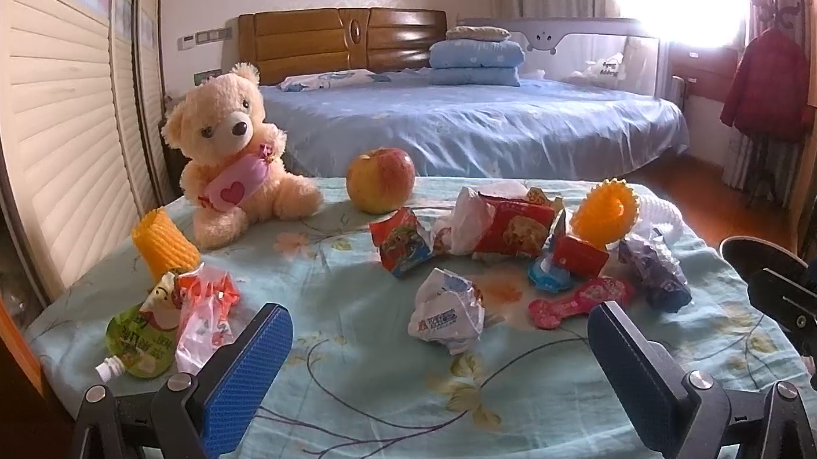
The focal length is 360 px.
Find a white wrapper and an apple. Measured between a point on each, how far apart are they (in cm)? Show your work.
White wrapper: pixel (447, 314), depth ≈ 24.9 cm
Apple: pixel (379, 179), depth ≈ 44.2 cm
Gap across the image ≈ 13.7 cm
Depth gap = 44.2 − 24.9 = 19.3 cm
Distance = √(gap across the image² + depth gap²) = √(13.7² + 19.3²) = 23.7 cm
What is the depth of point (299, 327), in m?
0.27
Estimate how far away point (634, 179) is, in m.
1.29
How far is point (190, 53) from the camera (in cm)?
175.3
